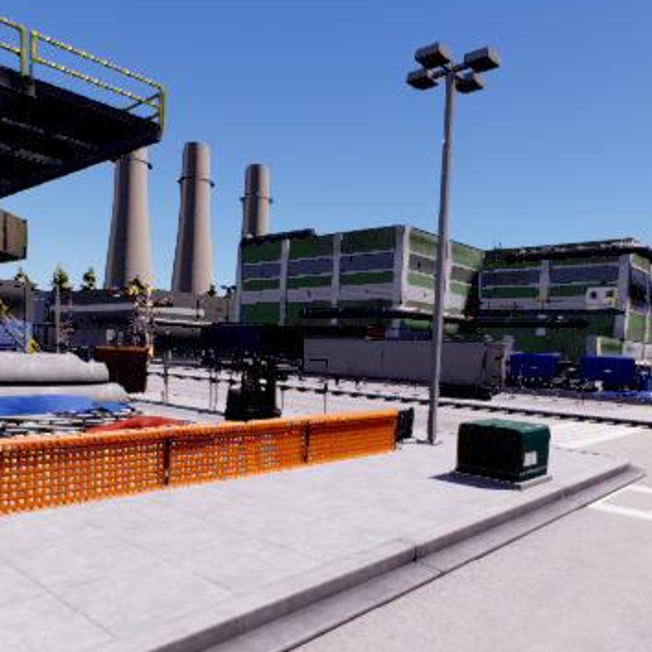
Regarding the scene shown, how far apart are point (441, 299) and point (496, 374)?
2004cm

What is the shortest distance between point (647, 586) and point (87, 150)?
16.6m

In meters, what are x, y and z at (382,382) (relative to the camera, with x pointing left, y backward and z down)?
(-4.68, -47.64, 4.77)

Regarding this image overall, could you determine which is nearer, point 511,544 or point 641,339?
point 511,544

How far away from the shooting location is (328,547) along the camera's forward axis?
22.5 ft

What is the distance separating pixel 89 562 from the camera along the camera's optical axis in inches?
241

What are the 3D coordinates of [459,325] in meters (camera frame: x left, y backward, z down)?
(-14.75, -64.50, 0.19)

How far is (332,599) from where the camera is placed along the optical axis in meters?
5.82

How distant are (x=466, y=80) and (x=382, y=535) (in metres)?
13.4

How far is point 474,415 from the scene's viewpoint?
88.9 feet

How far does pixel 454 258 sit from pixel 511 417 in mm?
40258

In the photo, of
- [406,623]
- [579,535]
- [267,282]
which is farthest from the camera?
[267,282]

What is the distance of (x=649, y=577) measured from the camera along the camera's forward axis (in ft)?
22.8

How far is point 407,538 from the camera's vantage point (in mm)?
7259

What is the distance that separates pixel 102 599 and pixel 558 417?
25.7 metres

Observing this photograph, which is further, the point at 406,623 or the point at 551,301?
the point at 551,301

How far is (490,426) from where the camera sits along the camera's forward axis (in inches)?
431

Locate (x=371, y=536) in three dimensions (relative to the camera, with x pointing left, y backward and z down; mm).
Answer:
(-599, -7356, 2749)

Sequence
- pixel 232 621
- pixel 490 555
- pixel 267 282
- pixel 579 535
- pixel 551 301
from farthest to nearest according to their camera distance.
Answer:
pixel 267 282 → pixel 551 301 → pixel 579 535 → pixel 490 555 → pixel 232 621

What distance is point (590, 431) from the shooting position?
2236 centimetres

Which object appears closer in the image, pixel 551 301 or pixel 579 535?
pixel 579 535

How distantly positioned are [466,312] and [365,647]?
210 ft

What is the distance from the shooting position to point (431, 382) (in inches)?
624
